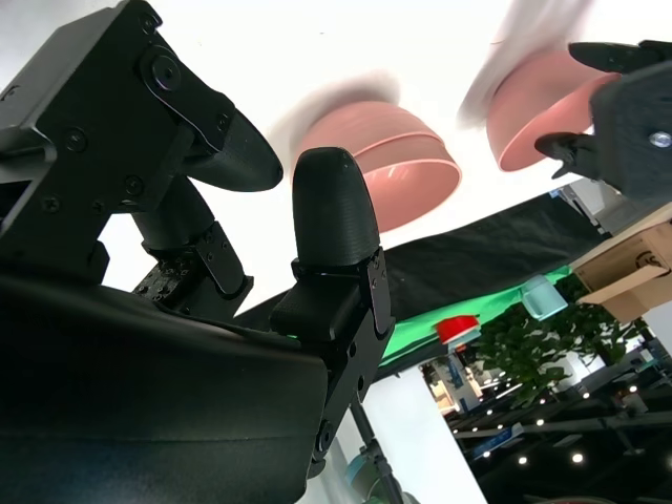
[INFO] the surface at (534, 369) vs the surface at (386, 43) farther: The surface at (534, 369).
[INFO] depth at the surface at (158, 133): 7.7 cm.
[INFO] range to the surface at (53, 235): 6.3 cm.
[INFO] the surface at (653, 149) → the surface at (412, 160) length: 12.8 cm.
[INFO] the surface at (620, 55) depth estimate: 26.9 cm.
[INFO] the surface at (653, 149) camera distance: 21.3 cm.
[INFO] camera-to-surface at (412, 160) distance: 26.3 cm.
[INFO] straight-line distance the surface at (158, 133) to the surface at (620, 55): 31.0 cm.
